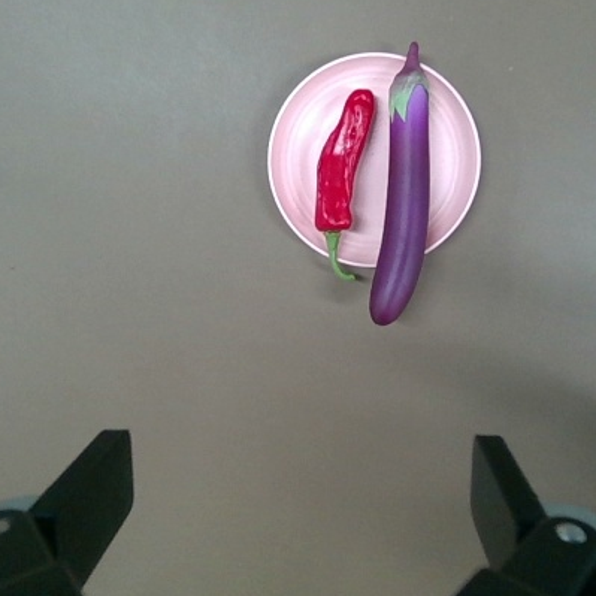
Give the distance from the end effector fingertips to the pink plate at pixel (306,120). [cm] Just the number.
43.5
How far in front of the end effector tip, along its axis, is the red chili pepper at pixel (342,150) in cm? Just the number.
37.5
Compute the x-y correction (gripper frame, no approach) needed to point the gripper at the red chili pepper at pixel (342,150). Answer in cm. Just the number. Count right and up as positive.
[+1.3, +12.1]
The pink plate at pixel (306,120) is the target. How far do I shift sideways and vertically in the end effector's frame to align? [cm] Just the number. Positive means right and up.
[-2.2, +15.2]
